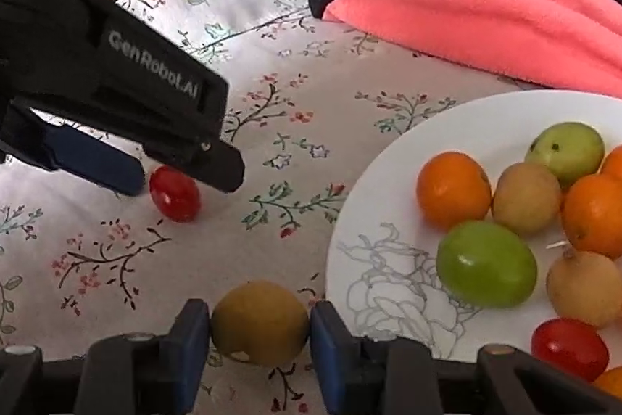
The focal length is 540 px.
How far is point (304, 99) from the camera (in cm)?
28.5
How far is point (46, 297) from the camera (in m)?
0.222
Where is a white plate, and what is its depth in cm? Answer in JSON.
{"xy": [386, 289], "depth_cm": 17.8}
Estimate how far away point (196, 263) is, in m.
0.218
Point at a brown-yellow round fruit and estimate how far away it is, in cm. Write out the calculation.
Pixel: (257, 321)
Endpoints: (251, 363), (268, 282)
Size in the image = √((268 - 251)² + (363 - 282)²) = 83 px
True size ≈ 2.1 cm
Depth = focal length × true size / size in the image = 540 × 2.1 / 83 = 13.7 cm
